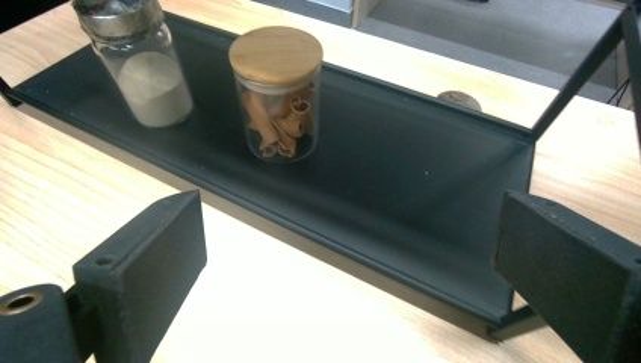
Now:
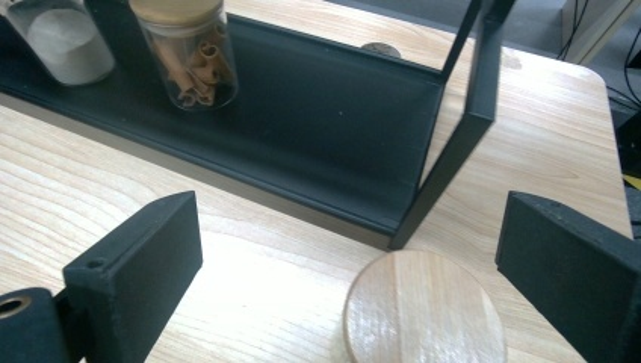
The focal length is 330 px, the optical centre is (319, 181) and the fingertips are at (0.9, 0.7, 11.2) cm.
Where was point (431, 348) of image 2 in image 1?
out of view
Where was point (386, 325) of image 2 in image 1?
out of view
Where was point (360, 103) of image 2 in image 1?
[445, 162]
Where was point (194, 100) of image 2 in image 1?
[274, 151]
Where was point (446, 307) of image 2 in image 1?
out of view
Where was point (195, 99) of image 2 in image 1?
[276, 150]
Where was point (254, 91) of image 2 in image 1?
[334, 142]
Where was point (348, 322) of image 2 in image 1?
out of view
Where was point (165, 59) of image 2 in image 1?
[252, 110]
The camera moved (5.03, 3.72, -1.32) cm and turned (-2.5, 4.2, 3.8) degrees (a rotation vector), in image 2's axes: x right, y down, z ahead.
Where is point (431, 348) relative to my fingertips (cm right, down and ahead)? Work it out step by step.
In image 1: out of view, so can't triangulate
Depth by eye ≈ 13.1 cm
Right of the camera = (x - centre x) · depth / focal length = (431 - 319) · 13.1 / 330 = 4.4 cm
Down from the camera = (y - centre y) · depth / focal length = (348 - 181) · 13.1 / 330 = 6.6 cm
Offset = (right, down, depth) - fingertips = (4.4, 6.6, 13.1) - (0.9, 0.7, 11.2) = (3.5, 5.9, 1.9) cm
Is that point where the fingertips would close? no
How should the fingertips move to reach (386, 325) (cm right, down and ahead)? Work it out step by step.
In image 1: out of view, so can't triangulate
Depth by eye ≈ 13.4 cm
Right of the camera = (x - centre x) · depth / focal length = (386 - 319) · 13.4 / 330 = 2.7 cm
Down from the camera = (y - centre y) · depth / focal length = (325 - 181) · 13.4 / 330 = 5.8 cm
Offset = (right, down, depth) - fingertips = (2.7, 5.8, 13.4) - (0.9, 0.7, 11.2) = (1.8, 5.1, 2.2) cm
Is that point where the fingertips would close? no
